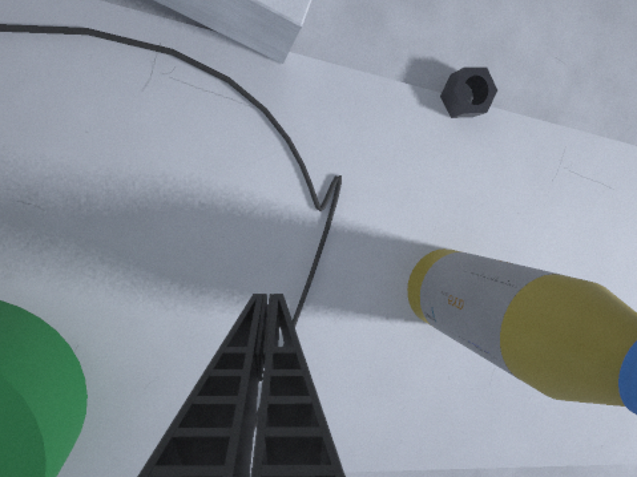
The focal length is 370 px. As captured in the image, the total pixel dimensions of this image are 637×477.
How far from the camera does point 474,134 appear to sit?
0.232 m

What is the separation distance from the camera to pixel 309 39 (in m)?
0.200

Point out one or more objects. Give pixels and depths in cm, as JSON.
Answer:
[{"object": "bottle", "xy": [573, 340], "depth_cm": 13.3}, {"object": "nut", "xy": [478, 88], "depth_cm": 22.3}]

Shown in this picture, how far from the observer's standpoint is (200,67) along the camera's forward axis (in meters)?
0.182

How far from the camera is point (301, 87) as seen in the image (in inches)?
7.86

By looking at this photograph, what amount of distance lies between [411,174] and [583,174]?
131mm

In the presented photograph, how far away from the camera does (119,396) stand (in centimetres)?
19.2

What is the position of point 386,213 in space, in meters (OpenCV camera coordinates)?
(0.041, -0.015, 0.222)

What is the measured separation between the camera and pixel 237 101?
7.54 inches

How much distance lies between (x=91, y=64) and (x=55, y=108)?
0.027 metres

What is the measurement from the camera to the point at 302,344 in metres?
0.217

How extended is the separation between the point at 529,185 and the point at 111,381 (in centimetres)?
28.0

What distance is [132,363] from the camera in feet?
0.631

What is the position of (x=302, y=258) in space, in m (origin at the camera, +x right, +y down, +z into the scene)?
(-0.009, 0.011, 0.211)
